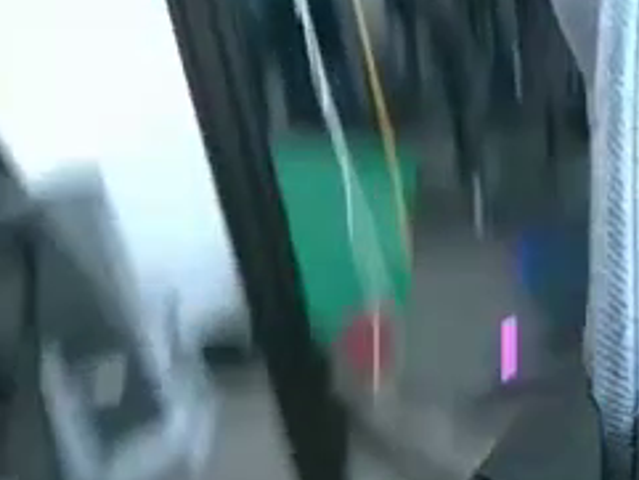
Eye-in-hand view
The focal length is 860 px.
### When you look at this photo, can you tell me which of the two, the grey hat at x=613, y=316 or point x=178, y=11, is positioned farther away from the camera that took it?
Point x=178, y=11

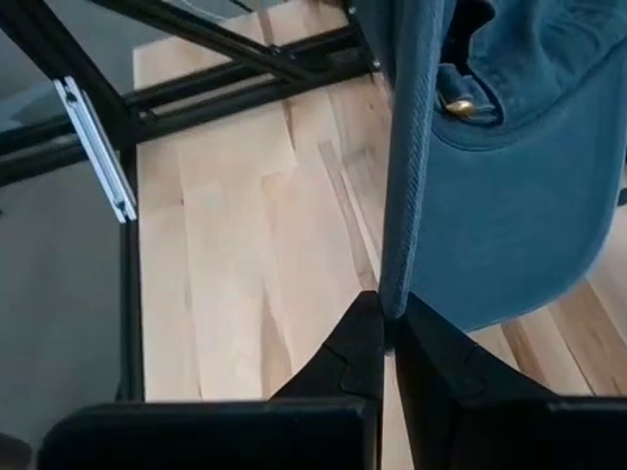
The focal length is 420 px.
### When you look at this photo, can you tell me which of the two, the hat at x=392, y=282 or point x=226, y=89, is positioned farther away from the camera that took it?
Point x=226, y=89

